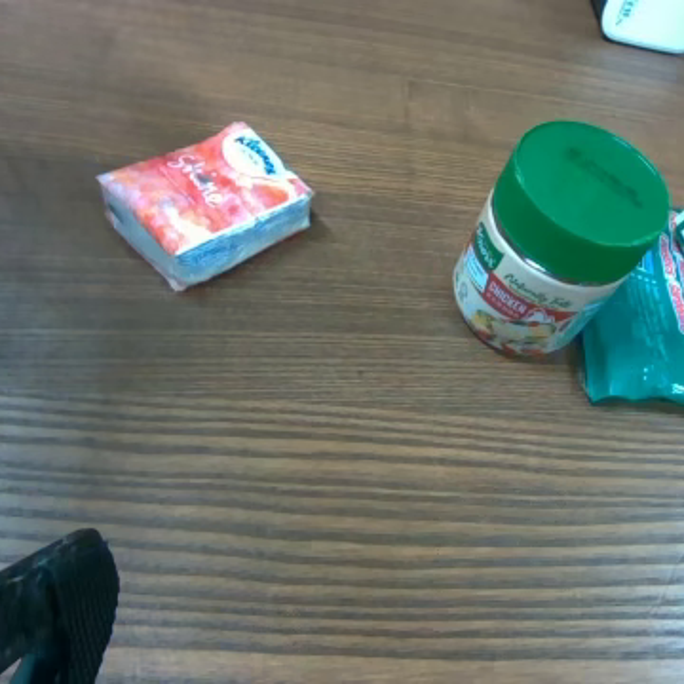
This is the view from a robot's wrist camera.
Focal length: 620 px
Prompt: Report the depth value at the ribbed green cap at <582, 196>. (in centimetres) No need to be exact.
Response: 23 centimetres

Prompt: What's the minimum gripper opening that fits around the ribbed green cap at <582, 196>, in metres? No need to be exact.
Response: 0.06 metres

